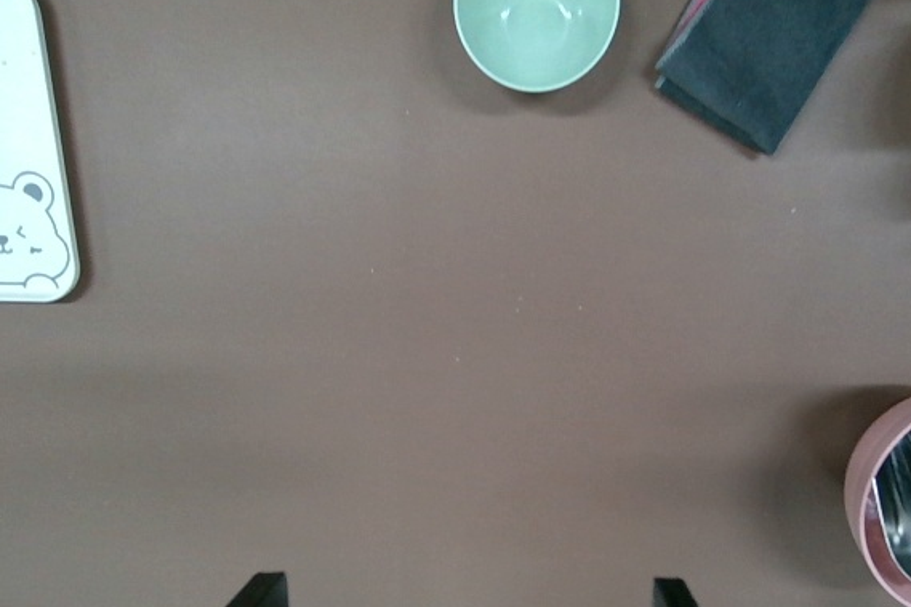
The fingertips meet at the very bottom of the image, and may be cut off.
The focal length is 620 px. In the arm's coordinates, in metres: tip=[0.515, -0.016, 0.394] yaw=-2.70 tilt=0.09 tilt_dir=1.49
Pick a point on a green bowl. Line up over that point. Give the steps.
Green bowl: pixel (535, 34)
Going straight down, the gripper lands at: (518, 350)
Error right in the picture ≈ 0.018 m
Error up in the picture ≈ 0.253 m
Picture right, in the arm's axes = (cos(yaw), sin(yaw)) = (cos(-2.70), sin(-2.70)) = (-0.904, -0.427)
Picture up, in the arm's axes = (-sin(yaw), cos(yaw)) = (0.427, -0.904)
Move = error right * picture right + error up * picture up = 0.018 * (-0.904, -0.427) + 0.253 * (0.427, -0.904) = (0.092, -0.236) m
New position = tip + move = (0.515, -0.016) + (0.092, -0.236) = (0.607, -0.252) m
Length of the move = sqrt(0.092^2 + (-0.236)^2) = 0.253 m
Already lined up (within 0.02 m)? 0.253 >= 0.02, so no
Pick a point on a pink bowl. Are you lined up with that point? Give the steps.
Pink bowl: pixel (881, 444)
Going straight down, the gripper lands at: (518, 350)
Error right in the picture ≈ 0.282 m
Error up in the picture ≈ -0.065 m
Picture right, in the arm's axes = (cos(yaw), sin(yaw)) = (cos(-2.70), sin(-2.70)) = (-0.904, -0.427)
Picture up, in the arm's axes = (-sin(yaw), cos(yaw)) = (0.427, -0.904)
Move = error right * picture right + error up * picture up = 0.282 * (-0.904, -0.427) + (-0.065) * (0.427, -0.904) = (-0.283, -0.062) m
New position = tip + move = (0.515, -0.016) + (-0.283, -0.062) = (0.232, -0.078) m
Length of the move = sqrt((-0.283)^2 + (-0.062)^2) = 0.290 m
Lined up (within 0.02 m)? 0.290 >= 0.02, so no
